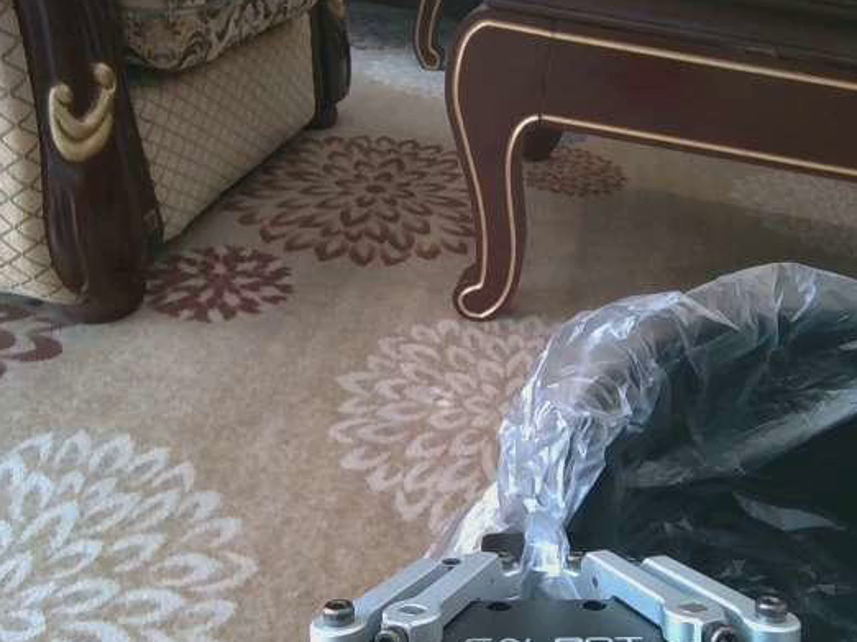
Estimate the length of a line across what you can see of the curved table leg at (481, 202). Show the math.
Real span ≈ 39.7 cm
Endpoints: (468, 317), (502, 28)
Span in the image = √((502 − 468)² + (317 − 28)²) = 291 px
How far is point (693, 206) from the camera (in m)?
1.435
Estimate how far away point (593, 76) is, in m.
0.750
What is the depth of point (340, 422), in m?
0.798
